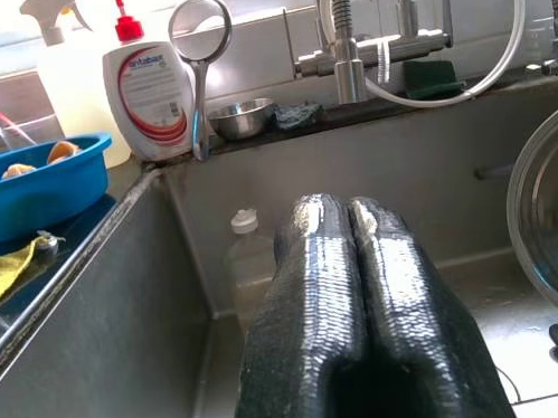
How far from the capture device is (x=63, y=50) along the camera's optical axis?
0.520 m

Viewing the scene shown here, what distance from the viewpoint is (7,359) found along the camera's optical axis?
0.243 m

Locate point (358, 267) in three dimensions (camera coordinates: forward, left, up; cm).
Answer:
(7.1, -1.3, -0.9)

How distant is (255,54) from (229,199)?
7.22 inches

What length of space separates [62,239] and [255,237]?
0.201 metres

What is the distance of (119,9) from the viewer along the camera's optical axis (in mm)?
498

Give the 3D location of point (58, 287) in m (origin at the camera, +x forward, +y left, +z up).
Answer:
(0.301, 0.143, -0.051)

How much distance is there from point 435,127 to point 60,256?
0.422 metres

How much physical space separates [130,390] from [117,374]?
0.073 feet

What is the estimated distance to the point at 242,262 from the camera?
0.510 m

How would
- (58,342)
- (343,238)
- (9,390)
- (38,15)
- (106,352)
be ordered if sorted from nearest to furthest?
(343,238) → (9,390) → (58,342) → (106,352) → (38,15)

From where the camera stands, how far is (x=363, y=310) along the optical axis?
0.208ft

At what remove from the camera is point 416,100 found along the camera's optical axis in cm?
51.0

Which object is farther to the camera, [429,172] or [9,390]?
[429,172]

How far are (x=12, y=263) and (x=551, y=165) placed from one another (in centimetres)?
37.9

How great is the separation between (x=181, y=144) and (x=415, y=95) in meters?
0.284

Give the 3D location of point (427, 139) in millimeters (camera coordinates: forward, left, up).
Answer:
(535, -184, 87)

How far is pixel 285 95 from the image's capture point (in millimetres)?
560

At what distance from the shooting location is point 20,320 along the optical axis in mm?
266

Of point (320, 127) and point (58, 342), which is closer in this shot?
point (58, 342)

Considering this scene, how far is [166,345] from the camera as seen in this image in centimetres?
44.1

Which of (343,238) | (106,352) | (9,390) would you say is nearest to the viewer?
(343,238)

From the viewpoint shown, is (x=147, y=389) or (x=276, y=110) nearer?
(x=147, y=389)
